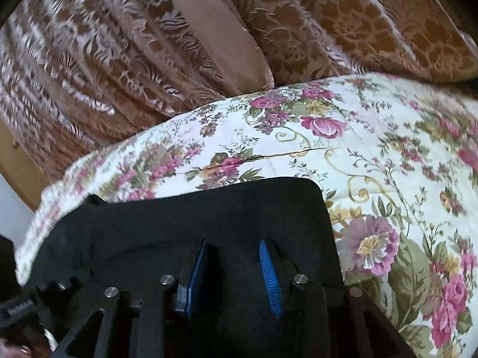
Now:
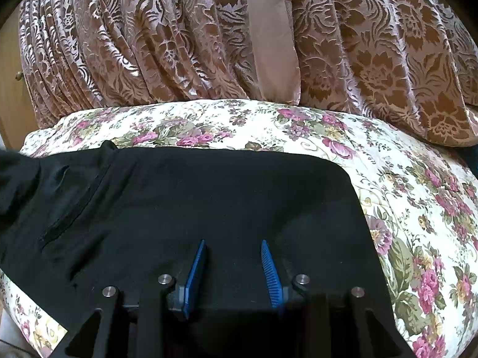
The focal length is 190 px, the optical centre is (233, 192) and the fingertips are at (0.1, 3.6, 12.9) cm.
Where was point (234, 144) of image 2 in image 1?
[201, 162]
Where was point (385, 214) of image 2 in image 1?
[390, 206]
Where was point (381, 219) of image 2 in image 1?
[384, 217]
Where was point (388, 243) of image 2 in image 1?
[392, 252]
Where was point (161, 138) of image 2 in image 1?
[137, 174]
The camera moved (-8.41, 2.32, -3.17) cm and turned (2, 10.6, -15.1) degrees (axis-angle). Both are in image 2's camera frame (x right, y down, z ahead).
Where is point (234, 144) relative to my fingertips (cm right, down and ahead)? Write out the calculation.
Match in image 1: (201, 162)
Lens distortion: small
Corrected for the turn = (201, 162) rotated by (-2, -10.6, 15.1) degrees = (173, 155)
Parallax in x = 173 - 234 = -61 px
Pixels from centre = 173 - 233 = -60 px
Depth = (focal length · move right - pixels from centre · move ahead) / parallax = (190 · (-8.41) - (-60) · (-3.17)) / (-61) = (-1597.9 - 190.2) / (-61) = -1788.1 / (-61) = 29.3 cm
Right of the camera ≈ 0.2 cm
Down from the camera ≈ -7.7 cm
From the fingertips = (right, down, depth) - fingertips = (0.2, -7.7, 29.3) - (0.1, 3.6, 12.9) = (0.1, -11.3, 16.4) cm
Between the fingers? no
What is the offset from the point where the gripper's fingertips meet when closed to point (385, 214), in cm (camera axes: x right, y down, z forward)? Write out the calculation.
Match in image 1: (390, 206)
Lens distortion: too large to triangulate
Depth ≈ 18.2 cm
Right of the camera ≈ 19.2 cm
Down from the camera ≈ 2.7 cm
From the fingertips = (right, down, depth) - fingertips = (19.2, 2.7, 18.2) - (0.1, 3.6, 12.9) = (19.1, -0.9, 5.3) cm
Between the fingers? no
